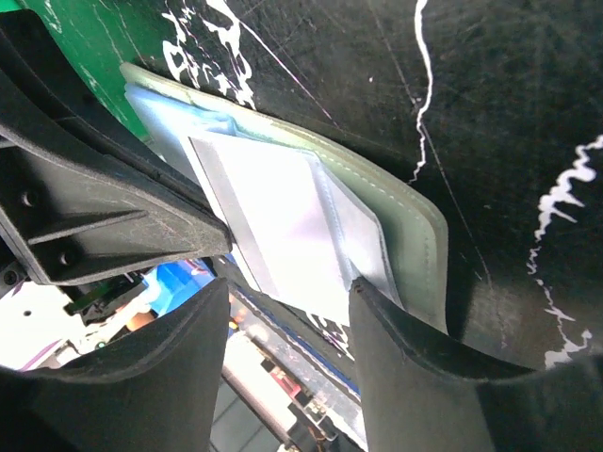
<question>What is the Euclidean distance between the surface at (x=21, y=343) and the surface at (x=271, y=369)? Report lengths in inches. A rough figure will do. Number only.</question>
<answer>21</answer>
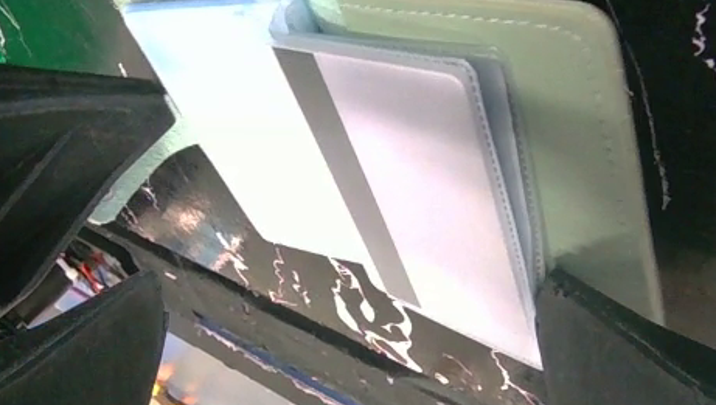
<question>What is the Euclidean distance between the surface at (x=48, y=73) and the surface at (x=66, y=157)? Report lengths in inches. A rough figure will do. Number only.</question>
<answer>1</answer>
